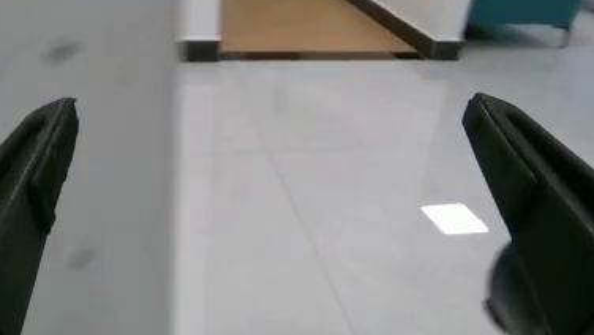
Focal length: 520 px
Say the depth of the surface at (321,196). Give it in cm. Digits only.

112.1

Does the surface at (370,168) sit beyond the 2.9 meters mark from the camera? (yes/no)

No

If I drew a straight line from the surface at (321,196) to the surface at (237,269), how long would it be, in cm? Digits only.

29.9

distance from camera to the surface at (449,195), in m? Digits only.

1.240

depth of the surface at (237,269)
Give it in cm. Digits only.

88.8

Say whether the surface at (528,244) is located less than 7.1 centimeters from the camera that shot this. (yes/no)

No

